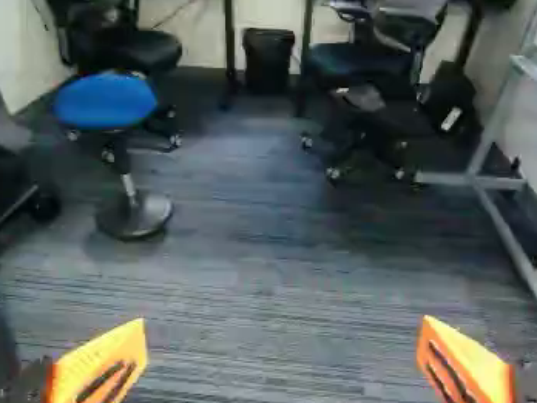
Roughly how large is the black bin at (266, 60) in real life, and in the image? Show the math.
Physical size ≈ 31.0 cm
Edge pixels: (246, 60), (289, 60)
Size in the image = 289 − 246 = 43 px
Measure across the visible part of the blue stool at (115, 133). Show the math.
Physical size ≈ 57.9 cm
Edge pixels: (93, 76), (153, 232)
Size in the image = √((153 − 93)² + (232 − 76)²) = 167 px
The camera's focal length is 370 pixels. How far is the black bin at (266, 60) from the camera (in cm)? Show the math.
Distance = focal length × physical size / size in the image = 370 × 31.0 / 43 = 266.7 cm
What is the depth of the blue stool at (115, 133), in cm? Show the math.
Distance = focal length × physical size / size in the image = 370 × 57.9 / 167 = 128.3 cm
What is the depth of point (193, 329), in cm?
120.4
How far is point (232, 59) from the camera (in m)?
2.71
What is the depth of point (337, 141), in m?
2.24
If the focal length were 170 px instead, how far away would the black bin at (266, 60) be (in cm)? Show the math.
Distance = focal length × physical size / size in the image = 170 × 31.0 / 43 = 122.6 cm
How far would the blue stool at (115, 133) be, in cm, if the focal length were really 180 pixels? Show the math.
Distance = focal length × physical size / size in the image = 180 × 57.9 / 167 = 62.4 cm
